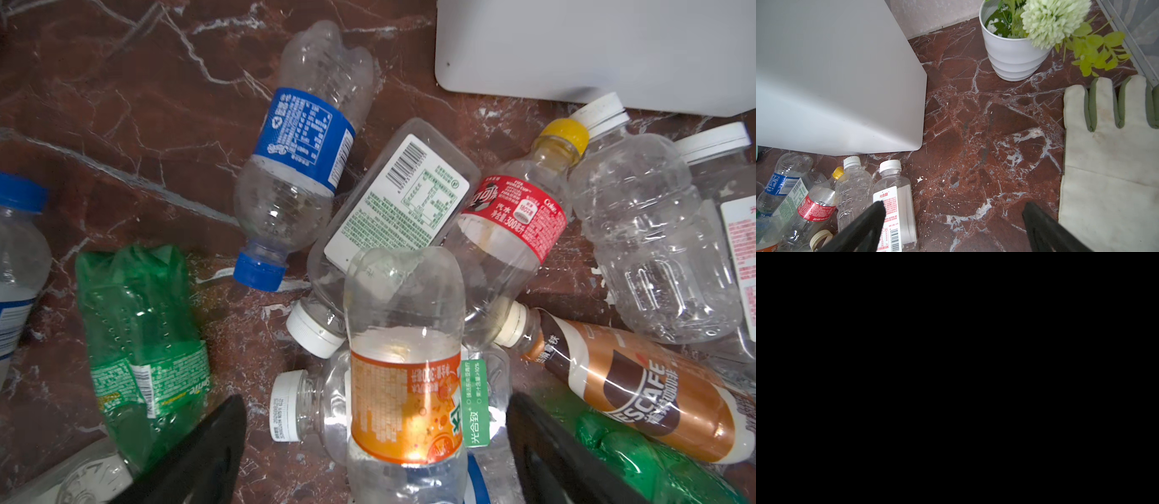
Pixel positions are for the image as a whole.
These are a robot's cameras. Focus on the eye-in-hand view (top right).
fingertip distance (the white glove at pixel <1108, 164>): 251 millimeters
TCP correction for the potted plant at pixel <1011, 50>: 90 millimeters to the right; 89 millimeters up
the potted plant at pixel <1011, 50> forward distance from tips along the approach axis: 172 millimeters
